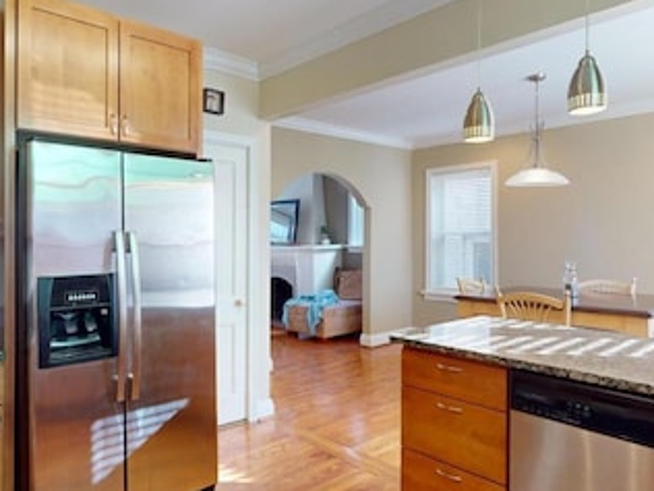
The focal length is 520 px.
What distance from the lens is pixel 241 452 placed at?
323 centimetres

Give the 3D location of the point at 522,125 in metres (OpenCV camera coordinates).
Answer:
(2.02, -1.30, 6.10)

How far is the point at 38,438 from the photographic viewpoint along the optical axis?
74.1 inches

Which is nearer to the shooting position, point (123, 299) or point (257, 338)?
point (123, 299)

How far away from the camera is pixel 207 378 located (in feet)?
8.27

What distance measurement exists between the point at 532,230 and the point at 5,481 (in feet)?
18.2

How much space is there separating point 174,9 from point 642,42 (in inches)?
117

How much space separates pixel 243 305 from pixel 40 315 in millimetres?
1828

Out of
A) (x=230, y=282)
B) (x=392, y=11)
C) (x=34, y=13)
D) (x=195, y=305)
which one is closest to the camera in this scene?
(x=34, y=13)

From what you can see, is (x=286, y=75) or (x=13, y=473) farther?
(x=286, y=75)

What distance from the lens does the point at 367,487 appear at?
292cm

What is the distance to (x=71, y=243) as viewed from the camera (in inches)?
77.2

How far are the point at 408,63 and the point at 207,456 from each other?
7.53ft

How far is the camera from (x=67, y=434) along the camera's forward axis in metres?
1.97

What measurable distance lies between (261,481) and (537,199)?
4.48m

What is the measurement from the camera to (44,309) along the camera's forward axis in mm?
1891

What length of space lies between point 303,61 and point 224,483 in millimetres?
2643

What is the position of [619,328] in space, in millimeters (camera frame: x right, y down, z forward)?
(1830, 533, 3805)

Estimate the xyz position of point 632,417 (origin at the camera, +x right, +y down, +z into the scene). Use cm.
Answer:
(92, 54, 185)

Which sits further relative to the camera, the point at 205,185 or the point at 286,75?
the point at 286,75

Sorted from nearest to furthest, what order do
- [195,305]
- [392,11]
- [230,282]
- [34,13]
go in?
[34,13] < [195,305] < [392,11] < [230,282]

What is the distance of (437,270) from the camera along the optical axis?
23.0 feet

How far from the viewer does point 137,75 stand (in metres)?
2.33
